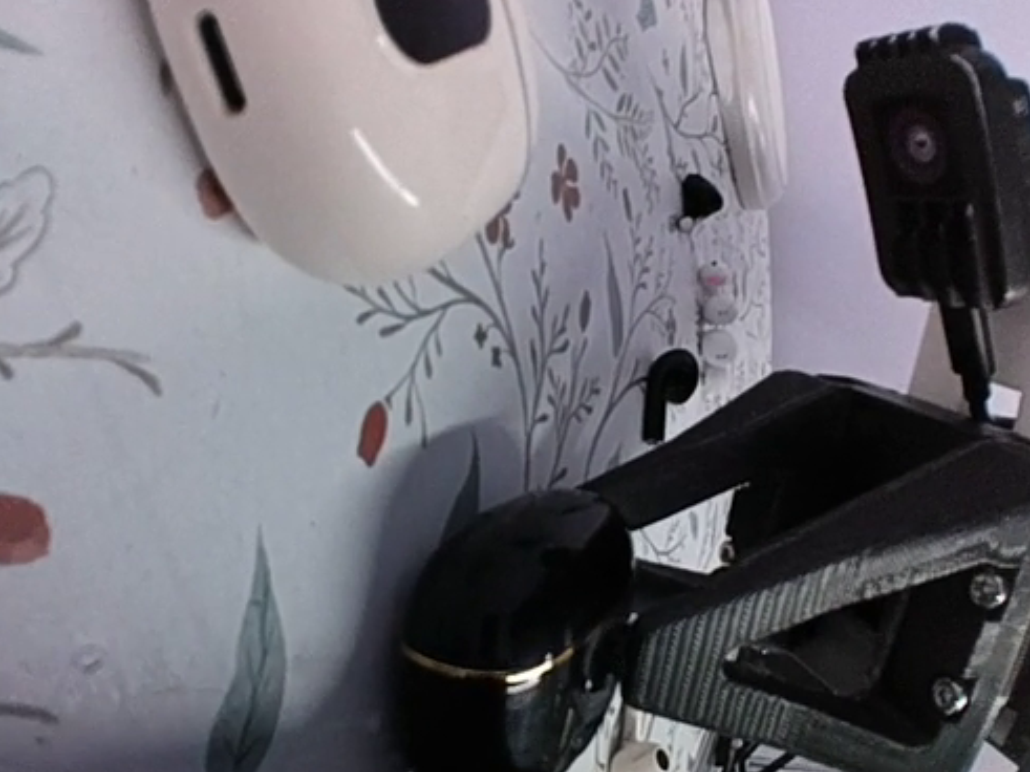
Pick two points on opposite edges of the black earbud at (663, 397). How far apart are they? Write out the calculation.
Real size ≈ 3.0 cm
Edges: (643, 438), (686, 351)
Apparent size = √((686 − 643)² + (438 − 351)²) = 97 px
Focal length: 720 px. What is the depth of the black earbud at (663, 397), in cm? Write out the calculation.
Distance from the camera = focal length × real size / apparent size = 720 × 3.0 / 97 = 22.3 cm
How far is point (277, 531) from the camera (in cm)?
7.5
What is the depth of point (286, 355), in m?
0.07
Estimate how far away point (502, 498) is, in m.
0.12
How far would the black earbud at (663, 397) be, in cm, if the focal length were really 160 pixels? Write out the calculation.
Distance from the camera = focal length × real size / apparent size = 160 × 3.0 / 97 = 4.9 cm
